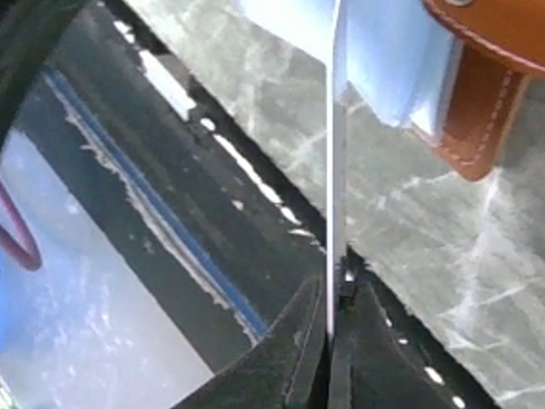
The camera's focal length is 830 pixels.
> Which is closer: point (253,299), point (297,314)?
Point (297,314)
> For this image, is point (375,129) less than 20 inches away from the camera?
Yes
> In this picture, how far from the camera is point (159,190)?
~13.0 inches
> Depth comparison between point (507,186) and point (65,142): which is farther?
Point (65,142)
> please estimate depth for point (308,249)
~10.2 inches
